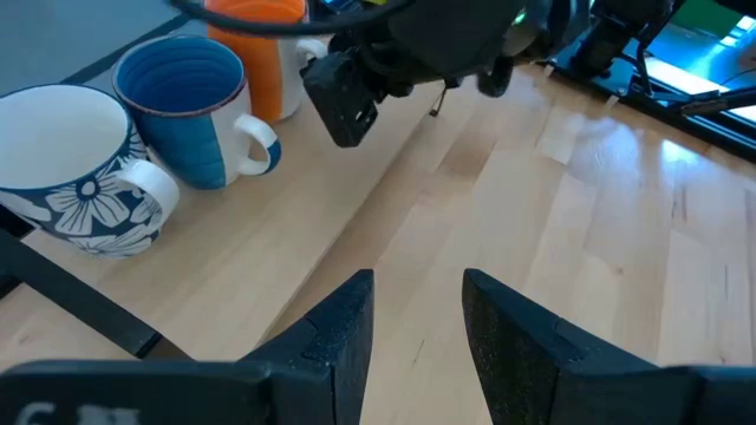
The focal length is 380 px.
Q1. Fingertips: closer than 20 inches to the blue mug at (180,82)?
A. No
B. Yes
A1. B

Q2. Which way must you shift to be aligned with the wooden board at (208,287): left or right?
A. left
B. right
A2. A

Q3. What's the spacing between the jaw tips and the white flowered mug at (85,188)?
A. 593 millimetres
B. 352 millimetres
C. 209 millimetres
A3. C

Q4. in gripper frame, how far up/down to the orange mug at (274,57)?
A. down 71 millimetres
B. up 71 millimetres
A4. B

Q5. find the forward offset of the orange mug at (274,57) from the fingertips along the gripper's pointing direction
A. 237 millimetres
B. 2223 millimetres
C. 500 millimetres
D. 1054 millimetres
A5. A

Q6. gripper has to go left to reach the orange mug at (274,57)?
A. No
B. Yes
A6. B

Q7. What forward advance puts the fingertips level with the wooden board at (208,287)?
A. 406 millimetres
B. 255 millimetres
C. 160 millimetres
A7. C

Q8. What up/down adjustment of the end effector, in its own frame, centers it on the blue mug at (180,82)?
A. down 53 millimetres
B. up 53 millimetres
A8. B

